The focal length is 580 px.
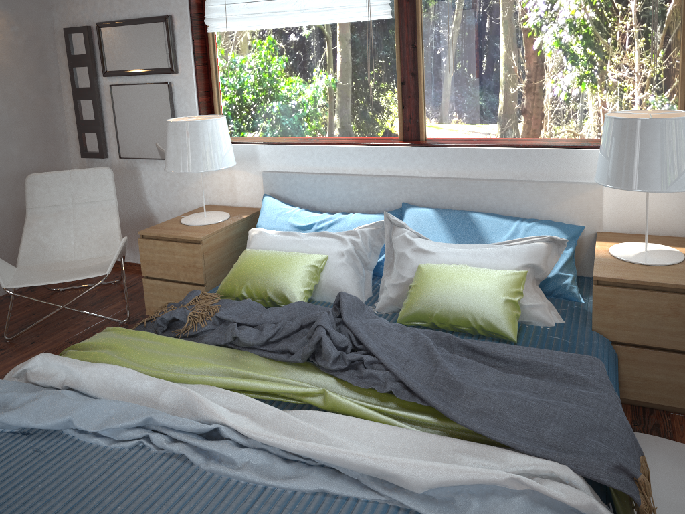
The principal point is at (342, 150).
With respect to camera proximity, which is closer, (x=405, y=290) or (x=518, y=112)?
(x=405, y=290)

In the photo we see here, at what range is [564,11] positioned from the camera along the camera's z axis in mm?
2832

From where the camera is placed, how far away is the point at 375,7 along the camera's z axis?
317 centimetres

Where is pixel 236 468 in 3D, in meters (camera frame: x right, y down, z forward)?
(-0.29, 0.85, 1.57)

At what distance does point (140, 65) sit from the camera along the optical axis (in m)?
3.78

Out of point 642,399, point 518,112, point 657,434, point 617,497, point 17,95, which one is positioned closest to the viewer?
point 617,497

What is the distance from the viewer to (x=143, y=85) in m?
3.77

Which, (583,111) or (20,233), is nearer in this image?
(583,111)

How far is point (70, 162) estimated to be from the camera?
4.22m

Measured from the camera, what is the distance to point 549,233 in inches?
106

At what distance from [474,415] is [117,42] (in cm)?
323

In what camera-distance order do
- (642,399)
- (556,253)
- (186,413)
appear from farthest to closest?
(556,253)
(642,399)
(186,413)

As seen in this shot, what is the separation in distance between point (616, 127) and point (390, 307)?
117 centimetres

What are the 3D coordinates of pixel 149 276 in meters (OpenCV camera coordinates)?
(-1.06, 0.69, 3.21)

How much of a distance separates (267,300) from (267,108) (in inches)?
55.1

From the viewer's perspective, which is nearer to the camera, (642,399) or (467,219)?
(642,399)

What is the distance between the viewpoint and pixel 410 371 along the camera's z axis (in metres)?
1.78

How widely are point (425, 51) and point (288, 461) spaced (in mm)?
2164

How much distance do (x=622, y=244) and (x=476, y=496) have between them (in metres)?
1.54

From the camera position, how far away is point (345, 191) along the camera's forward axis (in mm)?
3289

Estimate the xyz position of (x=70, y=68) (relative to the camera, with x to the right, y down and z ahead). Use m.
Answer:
(-1.87, -0.57, 4.00)

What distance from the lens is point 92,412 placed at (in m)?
1.78

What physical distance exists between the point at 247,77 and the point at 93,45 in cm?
115
